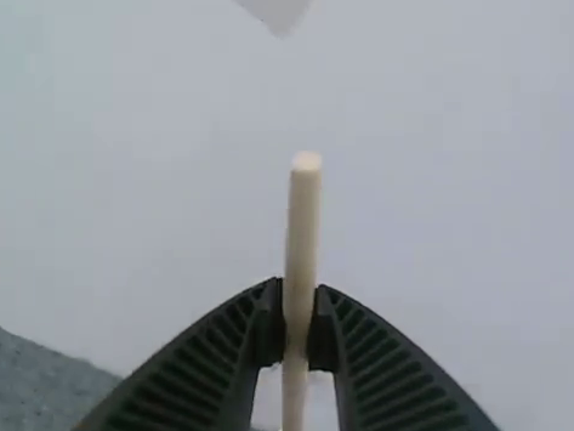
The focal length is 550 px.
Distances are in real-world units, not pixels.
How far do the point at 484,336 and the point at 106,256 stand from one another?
0.326 metres

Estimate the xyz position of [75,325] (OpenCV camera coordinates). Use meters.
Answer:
(-0.179, 0.093, 0.489)

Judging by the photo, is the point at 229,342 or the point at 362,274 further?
the point at 362,274

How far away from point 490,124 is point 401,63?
0.269 feet

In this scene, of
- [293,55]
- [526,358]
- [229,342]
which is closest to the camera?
[229,342]

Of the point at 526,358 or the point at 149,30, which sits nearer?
the point at 149,30

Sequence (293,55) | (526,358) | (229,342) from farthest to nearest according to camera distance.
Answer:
(526,358), (293,55), (229,342)

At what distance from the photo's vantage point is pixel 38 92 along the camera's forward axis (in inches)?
16.15

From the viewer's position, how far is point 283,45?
1.250ft

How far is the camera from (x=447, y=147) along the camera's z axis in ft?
1.333

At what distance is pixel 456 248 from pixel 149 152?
0.253 meters

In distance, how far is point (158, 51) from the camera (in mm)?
394

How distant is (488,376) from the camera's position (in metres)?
0.491

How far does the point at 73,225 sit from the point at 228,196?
0.128 meters

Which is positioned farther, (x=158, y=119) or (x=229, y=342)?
(x=158, y=119)

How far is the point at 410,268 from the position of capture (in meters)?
0.448

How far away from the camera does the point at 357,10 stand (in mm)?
366

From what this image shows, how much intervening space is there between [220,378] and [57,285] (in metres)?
0.421

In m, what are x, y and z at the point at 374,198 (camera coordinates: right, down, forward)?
(0.068, -0.013, 0.425)

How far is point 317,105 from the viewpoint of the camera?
1.313ft

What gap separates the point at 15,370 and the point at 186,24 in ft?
0.964

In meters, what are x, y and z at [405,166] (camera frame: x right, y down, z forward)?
(0.091, -0.037, 0.414)

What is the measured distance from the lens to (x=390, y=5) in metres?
0.362
